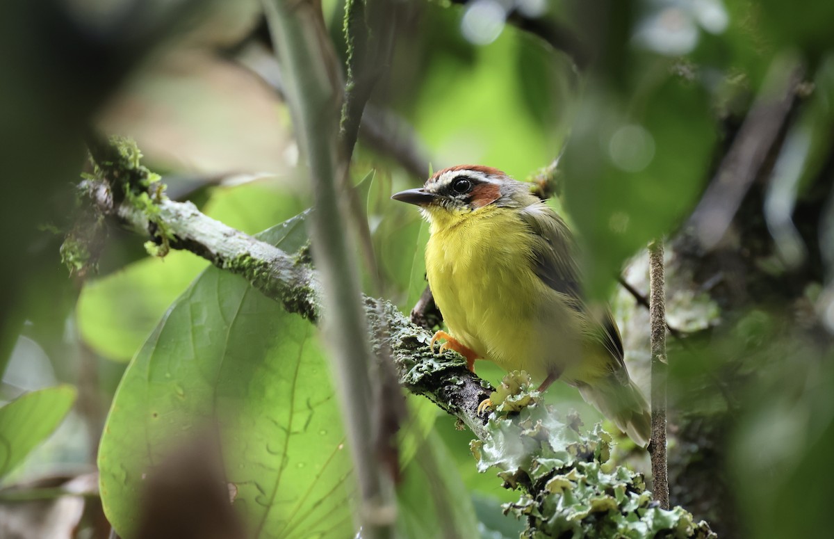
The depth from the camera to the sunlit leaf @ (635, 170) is 12 in.
